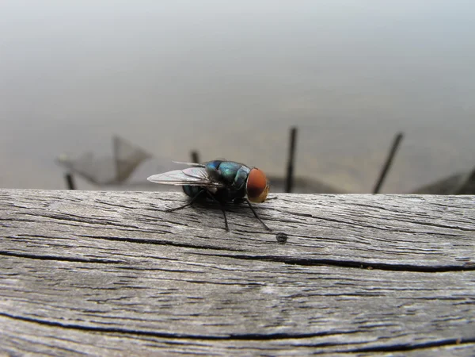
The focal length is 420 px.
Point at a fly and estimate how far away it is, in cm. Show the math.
Position in the image: (220, 184)
Endpoints: (150, 176), (266, 193)
Apparent size = sqrt((266 - 150)**2 + (193 - 176)**2) = 117 px
True size ~ 1.1 cm
Depth = focal length * true size / apparent size = 420 * 1.1 / 117 = 3.9 cm
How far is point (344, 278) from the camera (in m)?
0.03
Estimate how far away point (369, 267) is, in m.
0.03
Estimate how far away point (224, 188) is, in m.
0.04
